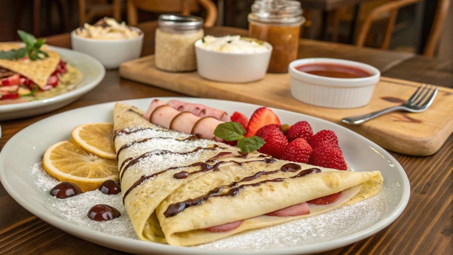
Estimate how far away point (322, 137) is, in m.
0.719
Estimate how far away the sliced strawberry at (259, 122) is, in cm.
74.1
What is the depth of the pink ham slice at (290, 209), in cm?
65.1
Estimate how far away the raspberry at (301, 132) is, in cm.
73.2
